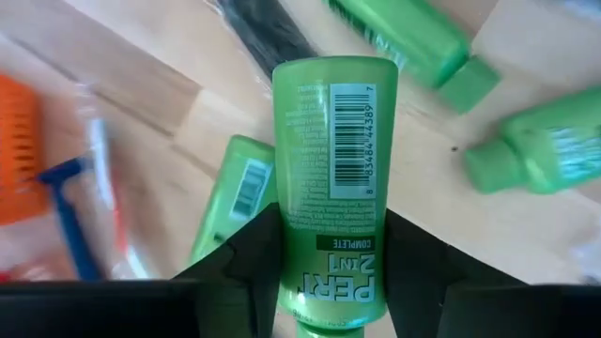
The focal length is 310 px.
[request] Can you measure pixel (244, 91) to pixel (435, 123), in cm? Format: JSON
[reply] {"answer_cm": 10.1}
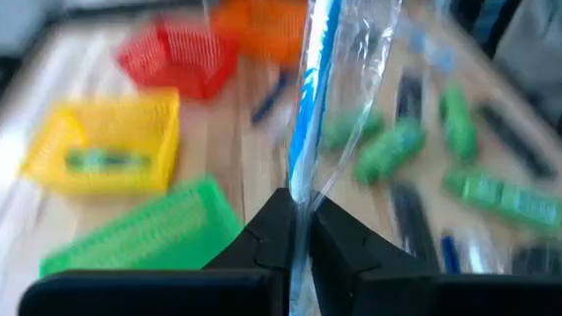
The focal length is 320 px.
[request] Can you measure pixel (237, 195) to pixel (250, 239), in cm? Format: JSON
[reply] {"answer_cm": 27.8}
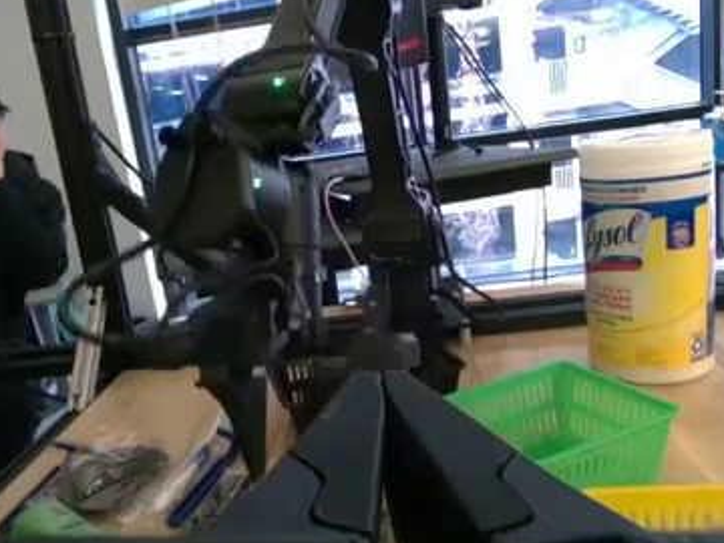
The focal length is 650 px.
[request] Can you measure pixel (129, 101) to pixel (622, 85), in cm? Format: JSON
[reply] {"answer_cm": 260.5}
